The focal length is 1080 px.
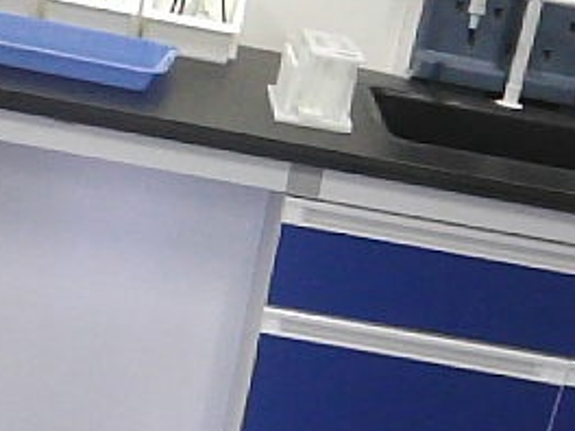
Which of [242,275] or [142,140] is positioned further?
[242,275]

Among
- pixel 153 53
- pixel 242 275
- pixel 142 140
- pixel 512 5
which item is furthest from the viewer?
pixel 512 5

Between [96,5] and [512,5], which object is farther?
[512,5]

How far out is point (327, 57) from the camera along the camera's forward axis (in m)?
1.340

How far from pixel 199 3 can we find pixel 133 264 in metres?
0.433

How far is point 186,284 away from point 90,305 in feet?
0.517

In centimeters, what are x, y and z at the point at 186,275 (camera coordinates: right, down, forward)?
(-15.9, 9.5, 168.9)

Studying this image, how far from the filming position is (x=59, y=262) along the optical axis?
1.682 metres

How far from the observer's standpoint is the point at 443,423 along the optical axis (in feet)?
4.501

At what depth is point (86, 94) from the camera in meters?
1.277

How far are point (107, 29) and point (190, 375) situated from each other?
1.852ft

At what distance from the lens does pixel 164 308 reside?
1.702 metres

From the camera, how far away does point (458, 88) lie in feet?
6.146

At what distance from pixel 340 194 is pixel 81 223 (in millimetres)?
542

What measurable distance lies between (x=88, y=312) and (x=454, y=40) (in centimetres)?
79.6

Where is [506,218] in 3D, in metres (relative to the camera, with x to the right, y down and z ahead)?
(0.261, 0.005, 1.294)

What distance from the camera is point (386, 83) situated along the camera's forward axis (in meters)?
1.838

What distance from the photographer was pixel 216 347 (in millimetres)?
1719

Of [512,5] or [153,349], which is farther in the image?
[512,5]

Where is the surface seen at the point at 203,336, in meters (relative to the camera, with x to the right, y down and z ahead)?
(-0.134, 0.195, 1.715)

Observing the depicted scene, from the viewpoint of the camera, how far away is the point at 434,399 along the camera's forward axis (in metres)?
1.362

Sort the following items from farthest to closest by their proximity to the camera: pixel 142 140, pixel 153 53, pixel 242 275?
pixel 242 275 > pixel 153 53 > pixel 142 140

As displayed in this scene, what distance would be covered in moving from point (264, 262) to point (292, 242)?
134 mm
